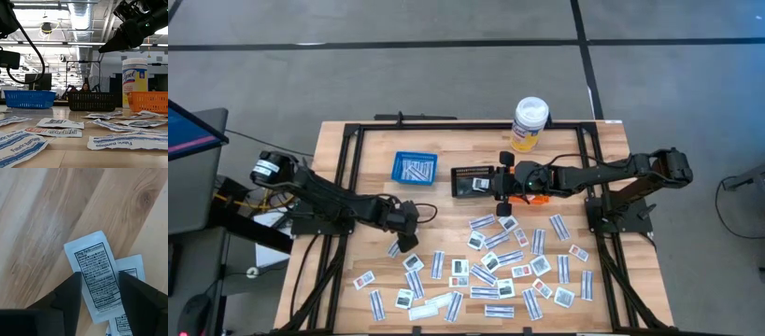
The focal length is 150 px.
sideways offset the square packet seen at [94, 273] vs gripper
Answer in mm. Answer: left: 5 mm
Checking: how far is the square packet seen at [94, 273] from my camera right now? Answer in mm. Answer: about 111 mm
